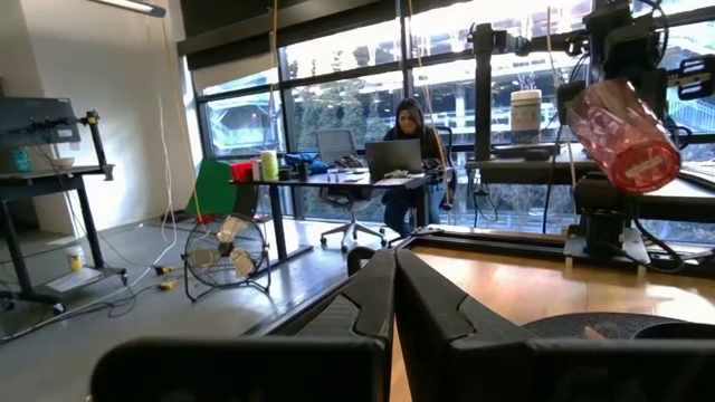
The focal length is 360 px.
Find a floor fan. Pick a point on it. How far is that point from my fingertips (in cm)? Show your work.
Where the fingertips would meet: pixel (394, 267), depth ≈ 11.0 cm
Floor fan: pixel (225, 256), depth ≈ 277.0 cm
Ahead = object depth − fingertip depth = 277.0 − 11.0 = 266.0 cm
Right of the fingertips ≈ -105.3 cm
Down from the fingertips ≈ 38.3 cm
Total distance = √(ahead² + right² + down²) = √(266.0² + (-105.3)² + 38.3²) = 288.6 cm
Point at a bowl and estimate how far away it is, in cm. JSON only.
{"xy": [63, 162], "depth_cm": 299.6}
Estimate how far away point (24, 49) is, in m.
3.834
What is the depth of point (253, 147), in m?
4.893
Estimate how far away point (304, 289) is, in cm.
268.7
